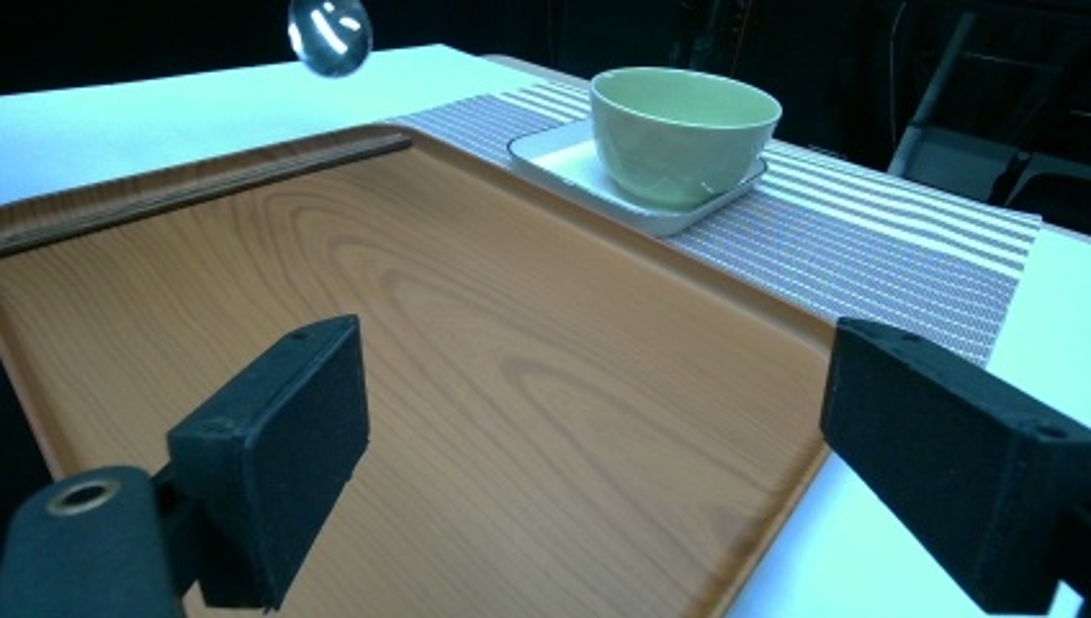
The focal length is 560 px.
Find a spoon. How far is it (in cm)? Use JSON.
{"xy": [328, 57], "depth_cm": 33.8}
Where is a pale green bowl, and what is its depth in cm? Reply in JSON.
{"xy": [690, 132], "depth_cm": 31.1}
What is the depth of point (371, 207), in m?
0.339
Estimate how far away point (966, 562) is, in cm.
6.9
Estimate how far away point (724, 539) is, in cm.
17.6
